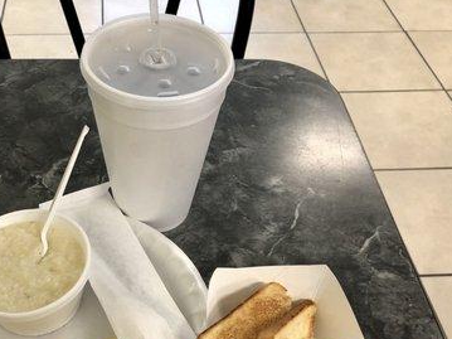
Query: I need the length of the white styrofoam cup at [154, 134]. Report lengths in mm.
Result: 164
